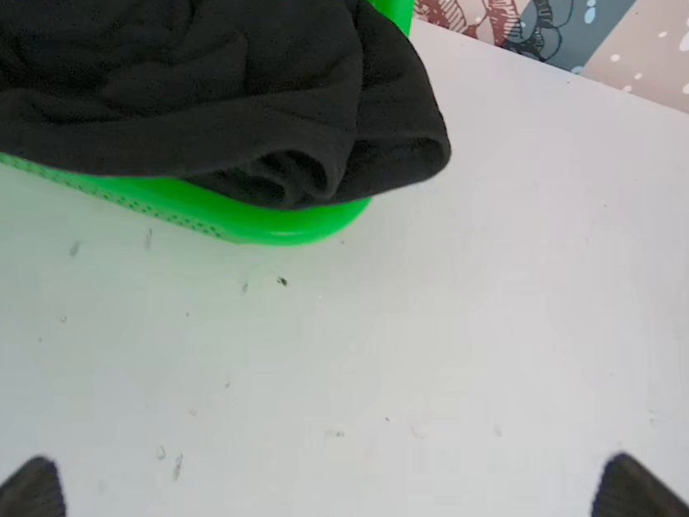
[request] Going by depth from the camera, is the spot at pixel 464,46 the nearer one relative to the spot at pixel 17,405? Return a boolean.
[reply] false
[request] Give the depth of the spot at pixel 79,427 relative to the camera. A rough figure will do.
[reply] 11 inches
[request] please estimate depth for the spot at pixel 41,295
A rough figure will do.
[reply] 12 inches
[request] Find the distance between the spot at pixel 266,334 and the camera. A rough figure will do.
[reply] 13 inches
